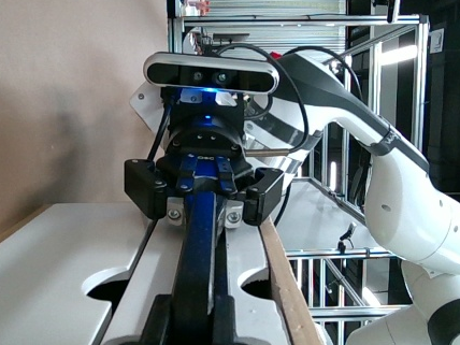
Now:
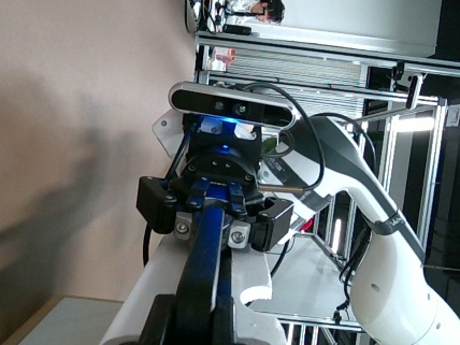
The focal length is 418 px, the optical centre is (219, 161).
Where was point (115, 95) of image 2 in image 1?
[80, 8]
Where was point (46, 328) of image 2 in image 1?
[38, 226]
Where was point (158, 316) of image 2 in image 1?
on the gripper
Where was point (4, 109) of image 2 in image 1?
out of view
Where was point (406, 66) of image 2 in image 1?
out of view
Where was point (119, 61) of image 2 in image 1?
out of view
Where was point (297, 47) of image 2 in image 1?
out of view
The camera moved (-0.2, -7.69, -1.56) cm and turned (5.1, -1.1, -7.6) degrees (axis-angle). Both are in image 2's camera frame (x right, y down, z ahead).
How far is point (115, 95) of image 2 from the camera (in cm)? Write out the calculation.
Same point in image 1: (80, 8)
Lens distortion: small
Corrected for the turn = (80, 8) rotated by (-5.1, 1.1, 7.6) degrees = (111, 34)
Shift in y = 34 - 95 = -61 px
Pixels from centre = 34 - 161 = -127 px
Depth = (focal length * move down - pixels from centre * move ahead) / shift = (418 * (-7.69) - (-127) * (-1.56)) / (-61) = (-3214.42 - 198.12) / (-61) = -3412.54 / (-61) = 55.9 cm
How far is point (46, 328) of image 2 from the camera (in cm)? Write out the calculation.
Same point in image 1: (38, 226)
Lens distortion: small
Corrected for the turn = (38, 226) rotated by (-5.1, 1.1, 7.6) degrees = (35, 240)
Shift in y = 240 - 328 = -88 px
Pixels from centre = 240 - 161 = 79 px
Depth = (focal length * move down - pixels from centre * move ahead) / shift = (418 * (-7.69) - 79 * (-1.56)) / (-88) = (-3214.42 - (-123.24)) / (-88) = -3091.18 / (-88) = 35.1 cm
